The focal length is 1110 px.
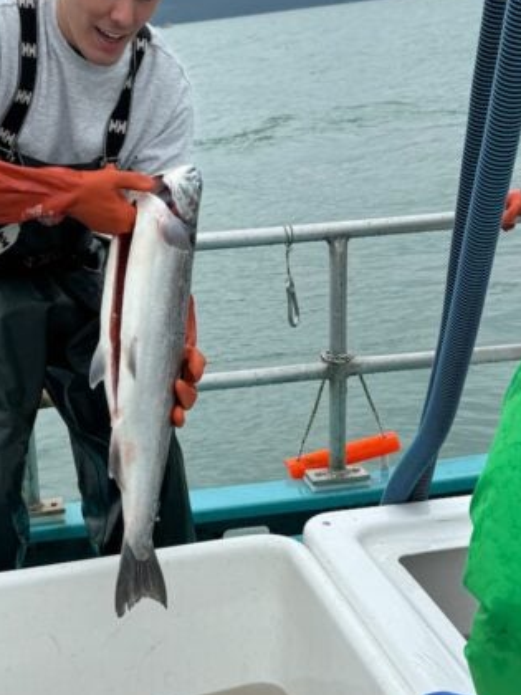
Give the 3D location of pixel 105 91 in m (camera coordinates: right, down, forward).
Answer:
(-0.48, -0.78, 3.36)

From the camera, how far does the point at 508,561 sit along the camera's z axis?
192 centimetres

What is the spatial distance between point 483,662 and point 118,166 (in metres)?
2.00

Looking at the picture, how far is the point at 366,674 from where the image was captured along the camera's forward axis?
270 cm

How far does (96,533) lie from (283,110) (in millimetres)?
28381

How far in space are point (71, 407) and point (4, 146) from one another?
2.89ft

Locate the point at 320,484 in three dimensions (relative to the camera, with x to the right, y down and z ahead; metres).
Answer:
(0.25, 0.59, 4.81)

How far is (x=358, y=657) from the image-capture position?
275cm

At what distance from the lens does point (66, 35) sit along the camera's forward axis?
3232 mm

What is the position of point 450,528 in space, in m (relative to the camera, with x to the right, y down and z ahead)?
(0.54, 0.52, 3.28)

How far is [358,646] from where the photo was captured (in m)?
2.75

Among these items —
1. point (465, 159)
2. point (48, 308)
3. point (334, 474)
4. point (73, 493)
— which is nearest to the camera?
point (465, 159)

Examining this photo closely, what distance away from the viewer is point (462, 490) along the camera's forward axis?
4.70 meters

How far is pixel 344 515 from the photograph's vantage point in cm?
332

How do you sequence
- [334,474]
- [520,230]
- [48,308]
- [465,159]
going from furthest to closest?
[520,230] > [334,474] > [48,308] > [465,159]

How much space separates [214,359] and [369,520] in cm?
760

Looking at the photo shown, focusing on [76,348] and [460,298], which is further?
[76,348]

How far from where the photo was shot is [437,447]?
328 cm

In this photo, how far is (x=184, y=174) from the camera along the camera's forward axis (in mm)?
2887

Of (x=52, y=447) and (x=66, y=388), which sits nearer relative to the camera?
(x=66, y=388)

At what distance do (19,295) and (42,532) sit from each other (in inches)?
57.3

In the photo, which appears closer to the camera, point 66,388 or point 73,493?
point 66,388

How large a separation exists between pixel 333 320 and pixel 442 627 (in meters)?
2.07
